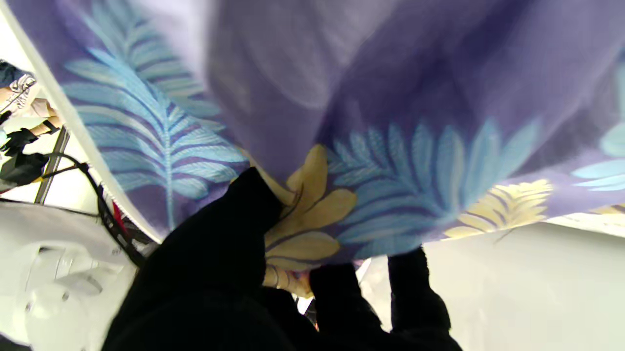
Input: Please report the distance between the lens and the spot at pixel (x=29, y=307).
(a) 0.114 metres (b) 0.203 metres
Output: (b) 0.203 metres
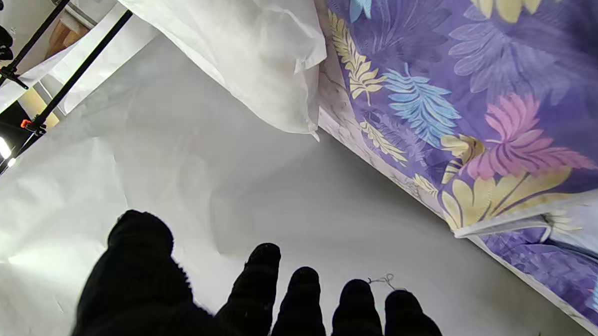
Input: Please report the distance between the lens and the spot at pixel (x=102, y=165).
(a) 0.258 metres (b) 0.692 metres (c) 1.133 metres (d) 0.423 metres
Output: (b) 0.692 metres
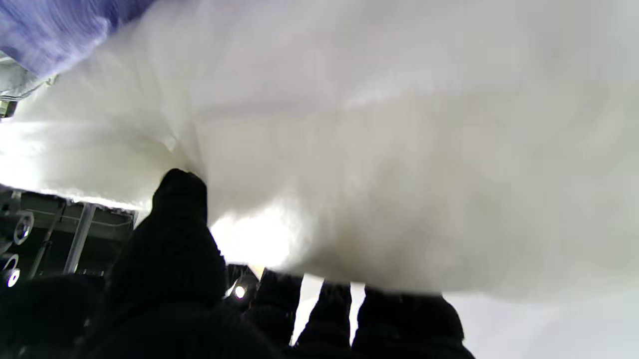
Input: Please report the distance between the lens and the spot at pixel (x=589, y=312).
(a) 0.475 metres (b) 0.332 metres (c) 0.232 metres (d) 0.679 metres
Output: (b) 0.332 metres
